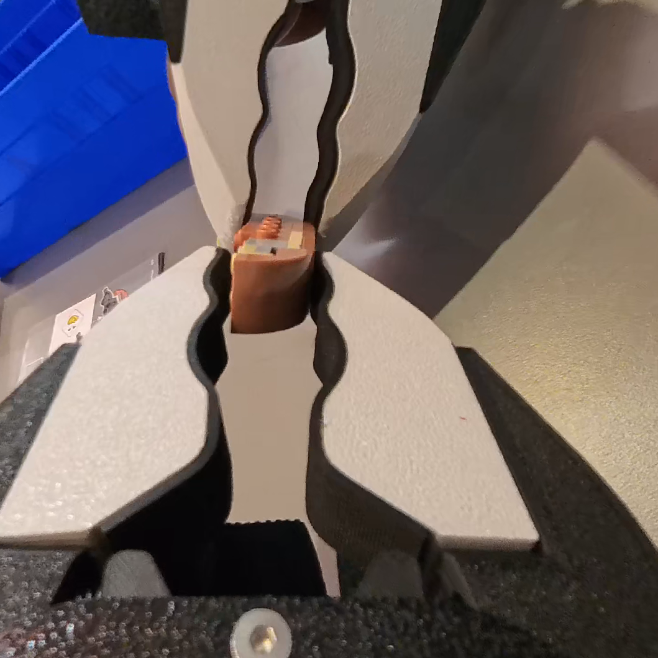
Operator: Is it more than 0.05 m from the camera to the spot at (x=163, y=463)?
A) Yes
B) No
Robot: A)
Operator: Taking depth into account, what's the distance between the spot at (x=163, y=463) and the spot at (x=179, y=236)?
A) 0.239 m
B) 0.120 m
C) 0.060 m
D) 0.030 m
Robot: A)
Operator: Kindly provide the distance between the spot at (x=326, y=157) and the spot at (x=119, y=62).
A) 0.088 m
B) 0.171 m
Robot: B)
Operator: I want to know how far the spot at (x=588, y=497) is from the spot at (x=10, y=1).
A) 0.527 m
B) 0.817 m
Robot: A)
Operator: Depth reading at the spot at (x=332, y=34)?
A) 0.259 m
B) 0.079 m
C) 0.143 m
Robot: C)
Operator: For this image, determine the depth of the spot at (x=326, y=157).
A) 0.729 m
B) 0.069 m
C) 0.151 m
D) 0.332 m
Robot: C)
